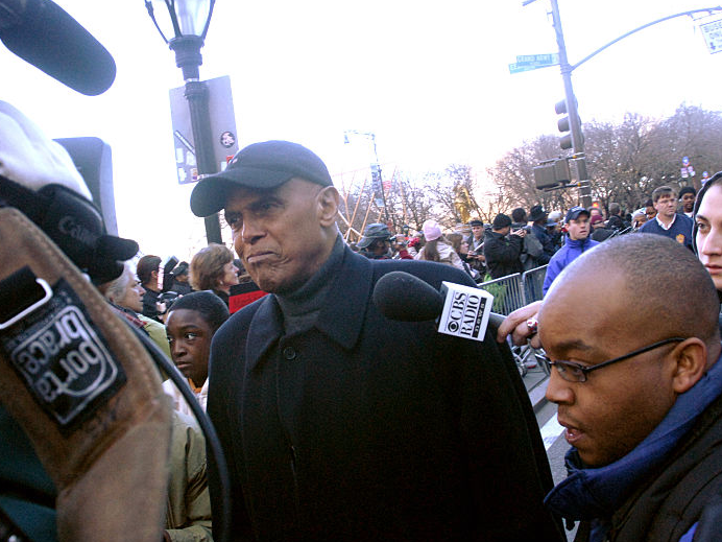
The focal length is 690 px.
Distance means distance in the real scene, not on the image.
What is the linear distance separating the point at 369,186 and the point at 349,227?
15209 millimetres

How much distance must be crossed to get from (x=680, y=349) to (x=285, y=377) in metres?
1.30

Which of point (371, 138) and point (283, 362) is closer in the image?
point (283, 362)

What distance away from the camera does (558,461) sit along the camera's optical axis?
633 centimetres

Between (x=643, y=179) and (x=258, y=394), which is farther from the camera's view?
(x=643, y=179)

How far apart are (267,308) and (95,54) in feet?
5.35

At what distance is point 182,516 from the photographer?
9.78 ft

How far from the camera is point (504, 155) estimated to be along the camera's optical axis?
5553 cm

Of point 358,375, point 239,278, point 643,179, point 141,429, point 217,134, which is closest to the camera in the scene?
point 141,429

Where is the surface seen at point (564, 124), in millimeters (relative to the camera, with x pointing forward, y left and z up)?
(14606, -4285, 3087)

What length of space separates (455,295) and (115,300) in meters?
0.87

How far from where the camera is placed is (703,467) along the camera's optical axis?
1486mm

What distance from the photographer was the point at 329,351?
95.0 inches

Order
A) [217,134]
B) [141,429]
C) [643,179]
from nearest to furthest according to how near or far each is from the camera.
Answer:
[141,429] → [217,134] → [643,179]

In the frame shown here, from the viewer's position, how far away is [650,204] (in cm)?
1921

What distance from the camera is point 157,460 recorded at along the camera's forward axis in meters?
0.75

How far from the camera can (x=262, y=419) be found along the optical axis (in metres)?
2.43

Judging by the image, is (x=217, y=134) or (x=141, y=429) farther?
(x=217, y=134)

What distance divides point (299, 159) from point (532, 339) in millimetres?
1120

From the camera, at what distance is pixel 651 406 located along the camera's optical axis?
1.66 meters

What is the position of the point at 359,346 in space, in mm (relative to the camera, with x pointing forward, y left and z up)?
(2387, 8, -258)

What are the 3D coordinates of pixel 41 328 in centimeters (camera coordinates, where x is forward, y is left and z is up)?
(76, 36, -6)

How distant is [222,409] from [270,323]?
41 cm
